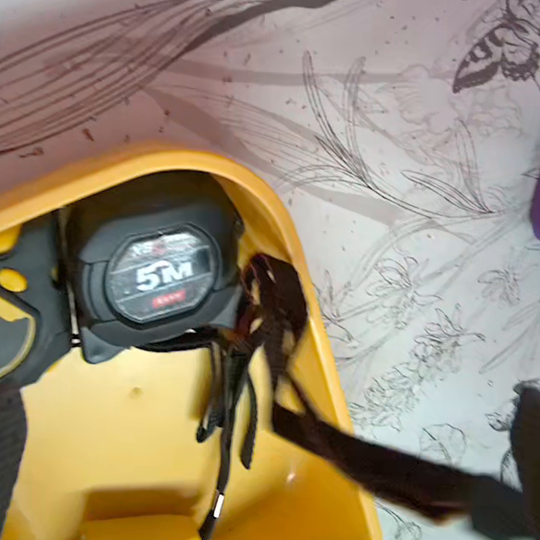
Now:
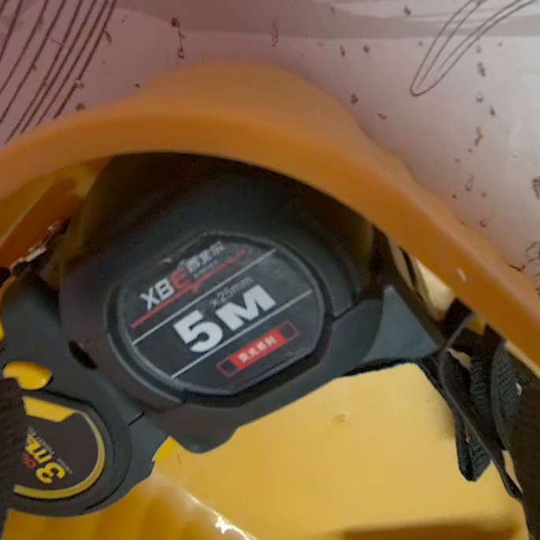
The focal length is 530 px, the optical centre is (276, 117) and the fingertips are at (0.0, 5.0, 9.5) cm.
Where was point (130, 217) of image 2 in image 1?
[160, 203]
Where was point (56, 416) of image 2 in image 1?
[9, 317]
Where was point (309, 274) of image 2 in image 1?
[216, 264]
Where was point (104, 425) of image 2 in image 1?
[37, 332]
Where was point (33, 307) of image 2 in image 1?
[44, 236]
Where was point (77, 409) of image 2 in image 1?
[29, 315]
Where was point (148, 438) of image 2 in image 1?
[56, 350]
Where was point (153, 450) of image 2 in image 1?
[53, 361]
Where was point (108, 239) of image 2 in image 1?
[144, 210]
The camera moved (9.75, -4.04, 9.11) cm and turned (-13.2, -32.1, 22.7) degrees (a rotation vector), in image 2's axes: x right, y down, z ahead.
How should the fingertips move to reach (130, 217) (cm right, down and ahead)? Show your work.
Same point in image 1: (160, 203)
Lens distortion: small
Without the rotation = (160, 203) rotated by (13.2, 32.1, -22.7) degrees = (479, 59)
Disparity in x = 479 − 130 = 349 px
Pixels from centre = 479 − 276 = 203 px
Depth = (focal length × move right − pixels from centre × move ahead) / disparity = (530 × 9.75 − 203 × 9.11) / 349 = (5167.5 − 1849.33) / 349 = 3318.17 / 349 = 9.5 cm
Right of the camera = (x − centre x) × depth / focal length = (130 − 276) × 9.5 / 530 = -2.6 cm
Down from the camera = (y − centre y) × depth / focal length = (217 − 117) × 9.5 / 530 = 1.8 cm
From the fingertips = (right, down, depth) − fingertips = (-2.6, 1.8, 9.5) − (0.0, 5.0, 9.5) = (-2.6, -3.2, 0.0) cm
Between the fingers? no
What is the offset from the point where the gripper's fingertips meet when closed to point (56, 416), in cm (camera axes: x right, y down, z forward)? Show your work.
Same point in image 1: (9, 317)
Lens distortion: small
Without the rotation = (9, 317) rotated by (13.2, 32.1, -22.7) degrees = (387, 198)
Disparity in x = 387 − 56 = 331 px
Pixels from centre = 387 − 276 = 111 px
Depth = (focal length × move right − pixels from centre × move ahead) / disparity = (530 × 9.75 − 111 × 9.11) / 331 = (5167.5 − 1011.21) / 331 = 4156.29 / 331 = 12.6 cm
Right of the camera ≈ -5.2 cm
Down from the camera ≈ 6.7 cm
From the fingertips = (right, down, depth) − fingertips = (-5.2, 6.7, 12.6) − (0.0, 5.0, 9.5) = (-5.2, 1.7, 3.1) cm
Between the fingers? no
